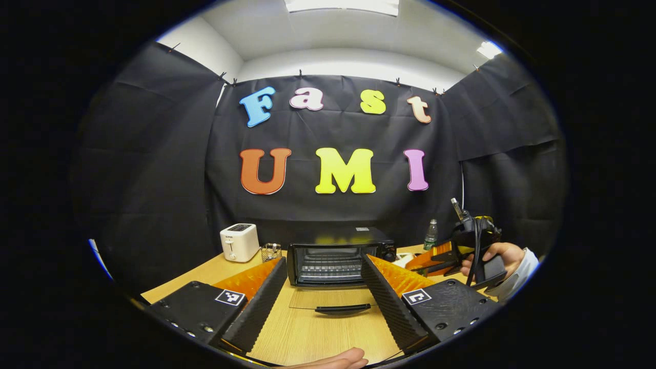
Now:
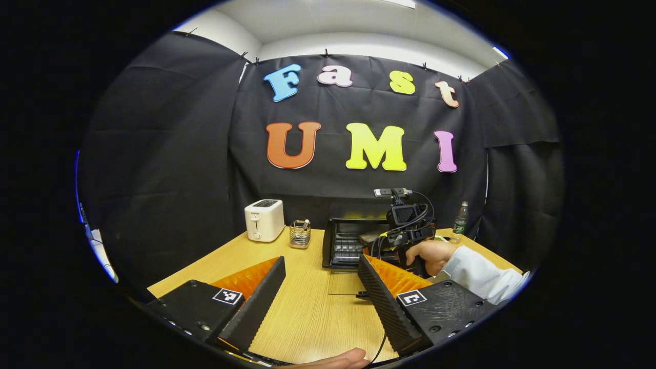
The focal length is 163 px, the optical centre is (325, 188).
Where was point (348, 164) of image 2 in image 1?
[318, 189]
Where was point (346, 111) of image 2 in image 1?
[316, 136]
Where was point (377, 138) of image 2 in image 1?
[346, 162]
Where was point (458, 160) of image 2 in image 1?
[429, 177]
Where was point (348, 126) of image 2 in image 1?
[318, 151]
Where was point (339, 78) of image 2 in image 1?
[310, 101]
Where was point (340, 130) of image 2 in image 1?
[309, 156]
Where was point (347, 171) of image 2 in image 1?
[317, 196]
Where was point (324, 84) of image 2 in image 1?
[295, 108]
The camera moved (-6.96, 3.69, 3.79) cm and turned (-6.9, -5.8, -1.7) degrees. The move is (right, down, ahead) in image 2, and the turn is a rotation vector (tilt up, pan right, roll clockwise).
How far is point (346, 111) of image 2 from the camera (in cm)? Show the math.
In image 1: (316, 136)
Lens distortion: too large to triangulate
Estimated depth ≈ 80.1 cm
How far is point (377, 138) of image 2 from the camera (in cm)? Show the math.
In image 1: (346, 162)
Lens distortion: too large to triangulate
Estimated depth ≈ 80.0 cm
